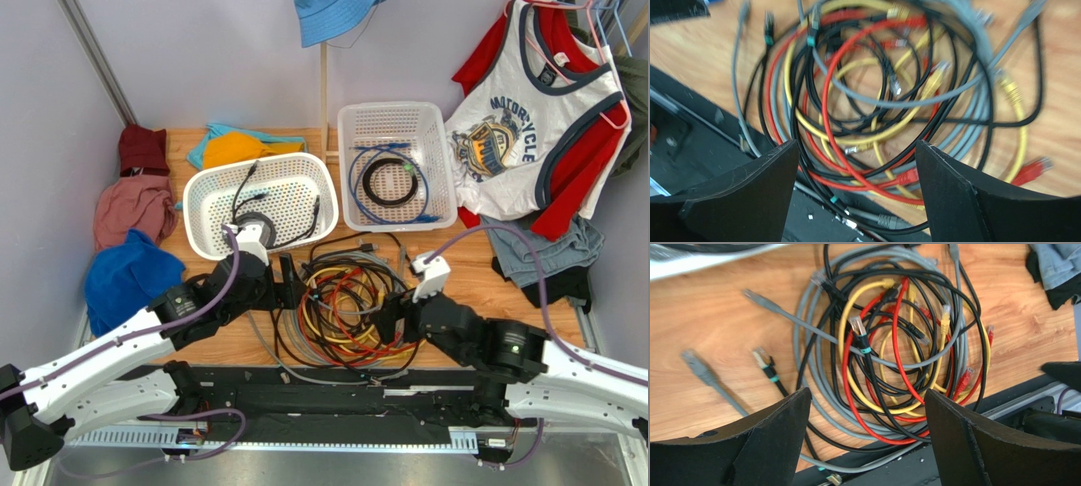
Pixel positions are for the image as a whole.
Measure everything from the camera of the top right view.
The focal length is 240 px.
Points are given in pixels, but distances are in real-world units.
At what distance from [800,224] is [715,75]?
0.901 ft

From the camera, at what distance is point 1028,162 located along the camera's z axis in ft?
0.87

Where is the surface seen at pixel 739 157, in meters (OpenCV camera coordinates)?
(-0.187, 0.054, 0.354)

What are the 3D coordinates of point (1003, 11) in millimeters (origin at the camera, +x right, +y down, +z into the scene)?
(165, -131, 294)

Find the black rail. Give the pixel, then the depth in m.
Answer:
[708, 124], 0.391 m

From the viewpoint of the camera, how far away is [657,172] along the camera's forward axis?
1.244 feet

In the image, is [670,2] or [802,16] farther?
[802,16]

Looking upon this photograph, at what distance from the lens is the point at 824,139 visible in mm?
300

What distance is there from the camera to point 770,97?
34.6cm

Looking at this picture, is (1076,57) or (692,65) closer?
(1076,57)

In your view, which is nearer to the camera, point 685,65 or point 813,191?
point 813,191

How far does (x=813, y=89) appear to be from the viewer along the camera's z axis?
0.30m

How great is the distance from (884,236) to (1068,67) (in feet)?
0.92

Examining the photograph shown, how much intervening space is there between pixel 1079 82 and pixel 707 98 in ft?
1.66

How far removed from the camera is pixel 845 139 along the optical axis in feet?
0.99

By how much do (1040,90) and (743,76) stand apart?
15.61 inches

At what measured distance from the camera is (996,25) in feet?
0.96

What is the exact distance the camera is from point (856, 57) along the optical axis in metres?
0.33
